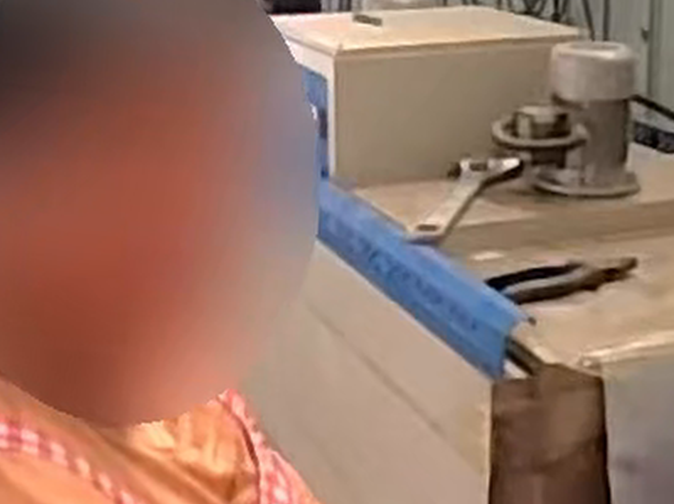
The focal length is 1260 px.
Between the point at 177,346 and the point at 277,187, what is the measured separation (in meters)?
0.116

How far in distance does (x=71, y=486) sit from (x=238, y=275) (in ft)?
0.596

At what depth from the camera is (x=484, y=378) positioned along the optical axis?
49.80 inches

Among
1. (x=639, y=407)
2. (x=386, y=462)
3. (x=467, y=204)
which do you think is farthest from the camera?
(x=467, y=204)

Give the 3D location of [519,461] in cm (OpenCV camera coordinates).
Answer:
(18.5, 21.0, 127.5)

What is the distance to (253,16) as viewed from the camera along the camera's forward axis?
2.537 ft

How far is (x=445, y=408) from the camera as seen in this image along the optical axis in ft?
4.435

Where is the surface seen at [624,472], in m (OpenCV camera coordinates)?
(0.287, 0.220, 1.258)

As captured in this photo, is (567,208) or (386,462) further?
(567,208)

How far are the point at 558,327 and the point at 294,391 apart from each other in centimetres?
38.2

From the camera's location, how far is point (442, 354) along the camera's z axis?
135.1 cm

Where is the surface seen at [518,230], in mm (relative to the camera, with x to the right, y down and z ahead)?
(242, -29, 1674)

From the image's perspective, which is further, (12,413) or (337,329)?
(337,329)

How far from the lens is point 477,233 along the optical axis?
1.668 metres

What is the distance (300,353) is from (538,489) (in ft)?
1.405

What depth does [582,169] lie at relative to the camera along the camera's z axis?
1.671m

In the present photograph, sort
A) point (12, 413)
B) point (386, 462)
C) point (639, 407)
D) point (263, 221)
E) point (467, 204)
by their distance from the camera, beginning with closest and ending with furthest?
point (12, 413)
point (263, 221)
point (639, 407)
point (386, 462)
point (467, 204)

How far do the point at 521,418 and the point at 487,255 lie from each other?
439 millimetres

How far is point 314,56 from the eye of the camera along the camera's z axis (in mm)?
1755

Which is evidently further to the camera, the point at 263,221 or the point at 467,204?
the point at 467,204

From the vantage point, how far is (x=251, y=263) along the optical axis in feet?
2.625

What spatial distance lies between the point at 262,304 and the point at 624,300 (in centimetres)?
73.4

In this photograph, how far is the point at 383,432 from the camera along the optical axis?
58.10 inches
